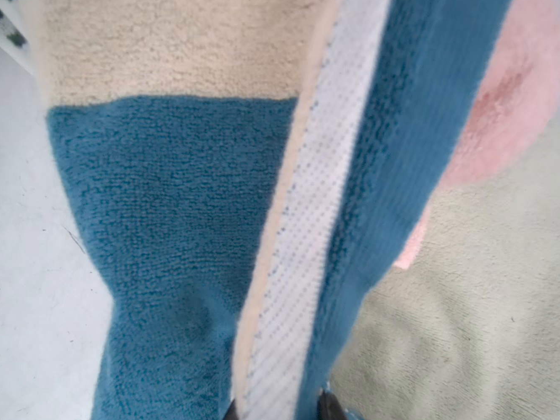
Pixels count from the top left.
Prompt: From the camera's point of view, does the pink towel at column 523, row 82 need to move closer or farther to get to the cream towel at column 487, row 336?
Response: Farther.

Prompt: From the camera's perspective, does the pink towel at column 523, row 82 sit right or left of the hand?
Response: Right.

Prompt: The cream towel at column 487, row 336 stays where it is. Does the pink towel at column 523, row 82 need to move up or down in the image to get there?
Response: Down.

